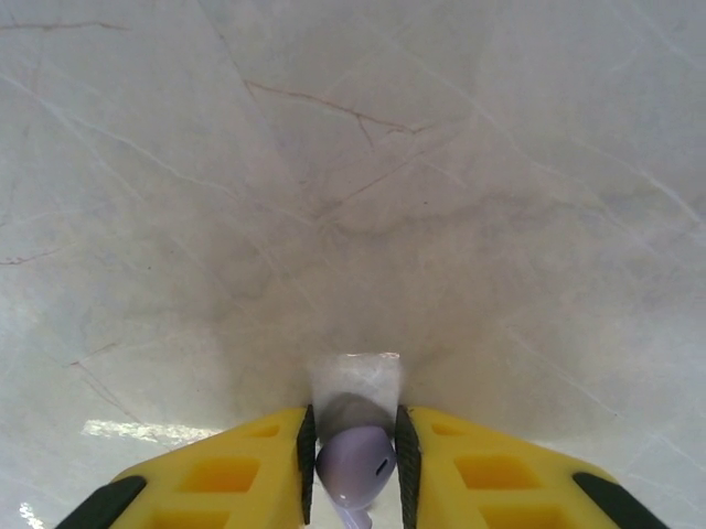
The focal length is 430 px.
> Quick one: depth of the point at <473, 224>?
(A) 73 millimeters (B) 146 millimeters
A
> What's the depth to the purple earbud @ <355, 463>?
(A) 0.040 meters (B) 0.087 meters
B
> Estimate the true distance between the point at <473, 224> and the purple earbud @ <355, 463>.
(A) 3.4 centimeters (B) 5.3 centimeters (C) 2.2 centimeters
B
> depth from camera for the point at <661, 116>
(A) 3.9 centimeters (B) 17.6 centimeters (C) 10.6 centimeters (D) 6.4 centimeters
D
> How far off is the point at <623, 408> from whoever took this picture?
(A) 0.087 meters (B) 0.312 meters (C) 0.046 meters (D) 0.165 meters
A
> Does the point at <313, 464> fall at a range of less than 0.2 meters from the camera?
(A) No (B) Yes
B
